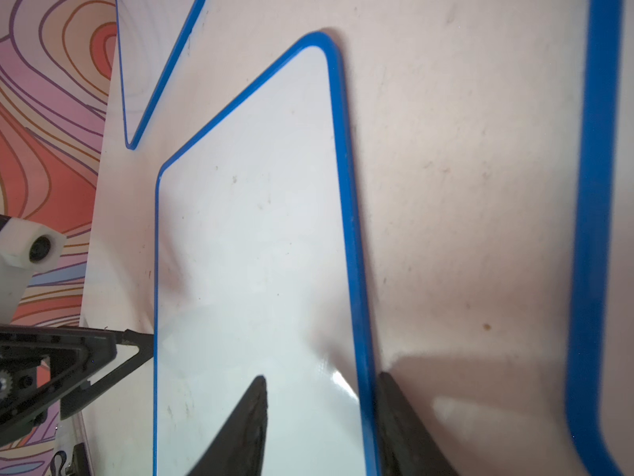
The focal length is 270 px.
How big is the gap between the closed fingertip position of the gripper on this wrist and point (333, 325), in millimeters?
28

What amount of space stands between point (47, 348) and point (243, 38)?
23.2 cm

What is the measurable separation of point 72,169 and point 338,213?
58.7cm

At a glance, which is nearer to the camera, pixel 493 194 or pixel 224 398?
pixel 493 194

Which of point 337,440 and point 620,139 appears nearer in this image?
point 620,139

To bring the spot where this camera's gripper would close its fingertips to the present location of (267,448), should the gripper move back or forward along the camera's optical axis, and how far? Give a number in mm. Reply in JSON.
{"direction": "forward", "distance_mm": 47}

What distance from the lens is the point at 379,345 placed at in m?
0.104

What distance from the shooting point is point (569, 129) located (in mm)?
67

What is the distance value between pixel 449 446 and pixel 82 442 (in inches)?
22.00

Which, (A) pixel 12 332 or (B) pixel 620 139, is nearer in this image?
(B) pixel 620 139

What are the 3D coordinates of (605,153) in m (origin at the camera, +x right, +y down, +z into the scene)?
(0.070, -0.019, 0.063)

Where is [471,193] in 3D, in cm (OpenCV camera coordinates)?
(4.9, -1.3, 8.3)

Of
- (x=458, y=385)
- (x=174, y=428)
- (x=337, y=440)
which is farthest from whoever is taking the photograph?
(x=174, y=428)

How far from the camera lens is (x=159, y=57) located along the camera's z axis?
28.7 centimetres

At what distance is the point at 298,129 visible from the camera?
13.6 centimetres

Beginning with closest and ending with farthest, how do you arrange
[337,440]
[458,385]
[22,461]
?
[458,385], [337,440], [22,461]

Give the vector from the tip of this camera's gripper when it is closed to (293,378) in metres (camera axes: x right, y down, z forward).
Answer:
(-0.014, 0.014, 0.037)

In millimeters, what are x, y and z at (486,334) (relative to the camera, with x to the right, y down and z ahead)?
(52, 27, 80)

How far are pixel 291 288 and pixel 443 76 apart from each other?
10.4 cm

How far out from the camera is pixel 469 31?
0.085m

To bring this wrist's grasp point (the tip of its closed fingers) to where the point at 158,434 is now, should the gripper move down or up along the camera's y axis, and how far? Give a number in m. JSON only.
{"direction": "down", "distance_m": 0.107}

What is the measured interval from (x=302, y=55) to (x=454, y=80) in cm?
8.3

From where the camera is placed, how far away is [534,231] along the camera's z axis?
0.072m

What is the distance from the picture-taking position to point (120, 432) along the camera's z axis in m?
0.305

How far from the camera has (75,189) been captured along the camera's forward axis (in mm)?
494

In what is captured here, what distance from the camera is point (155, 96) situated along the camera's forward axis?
0.923 ft

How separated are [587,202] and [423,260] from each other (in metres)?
0.044
